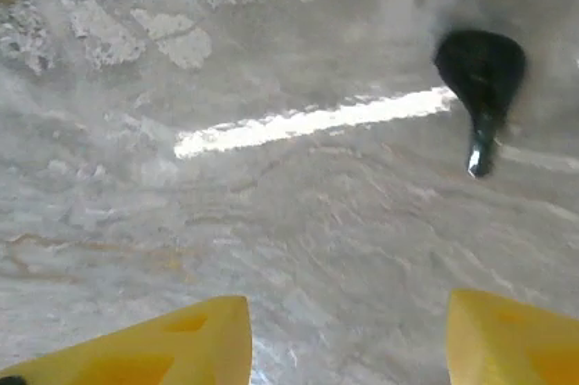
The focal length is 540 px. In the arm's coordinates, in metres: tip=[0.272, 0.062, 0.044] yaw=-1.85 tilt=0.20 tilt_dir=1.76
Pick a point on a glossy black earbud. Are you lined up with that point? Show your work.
Glossy black earbud: at (481, 64)
Going straight down, the gripper lands at: (375, 189)
Gap right in the picture ≈ 0.020 m
Gap up in the picture ≈ 0.036 m
Picture right, in the arm's axes = (cos(yaw), sin(yaw)) = (cos(-1.85), sin(-1.85)) = (-0.276, -0.961)
Picture up, in the arm's axes = (-sin(yaw), cos(yaw)) = (0.961, -0.276)
Move = gap right × picture right + gap up × picture up = 0.020 × (-0.276, -0.961) + 0.036 × (0.961, -0.276) = (0.029, -0.029) m
New position = tip + move = (0.272, 0.062) + (0.029, -0.029) = (0.301, 0.033) m
Length of the move = √(0.029² + (-0.029)²) = 0.041 m
Lined up (within 0.02 m)? 0.041 ≥ 0.02, so no
